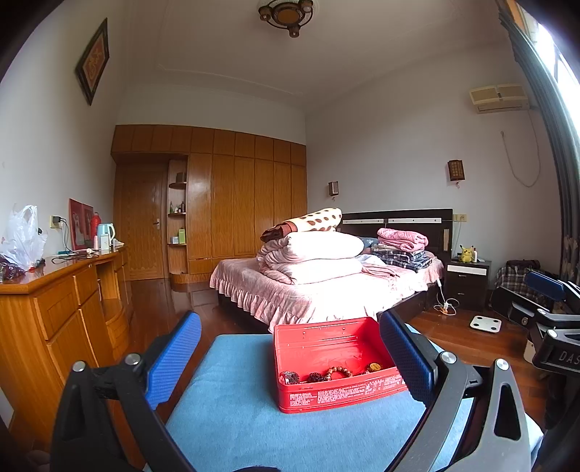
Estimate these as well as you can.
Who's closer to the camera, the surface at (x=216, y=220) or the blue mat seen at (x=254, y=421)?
the blue mat seen at (x=254, y=421)
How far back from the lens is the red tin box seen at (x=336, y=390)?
roughly 0.29 m
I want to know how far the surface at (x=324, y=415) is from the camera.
roughly 0.28 m
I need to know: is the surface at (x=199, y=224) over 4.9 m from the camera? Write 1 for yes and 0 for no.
0
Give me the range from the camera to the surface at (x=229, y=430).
roughly 0.24 m
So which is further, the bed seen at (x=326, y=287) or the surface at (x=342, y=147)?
the surface at (x=342, y=147)
